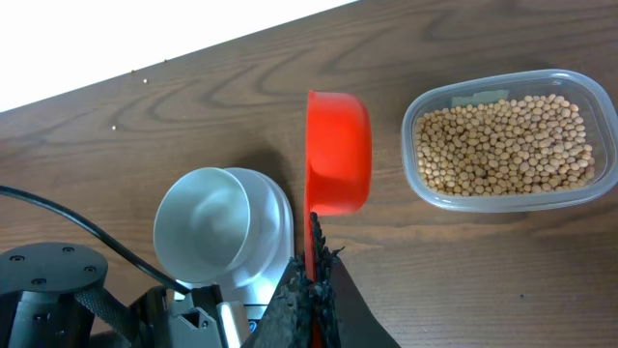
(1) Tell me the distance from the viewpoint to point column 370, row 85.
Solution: About 15.9 inches.
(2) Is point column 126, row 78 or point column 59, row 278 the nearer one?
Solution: Point column 59, row 278.
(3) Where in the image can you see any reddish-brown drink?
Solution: Not visible.
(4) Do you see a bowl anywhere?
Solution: Yes.
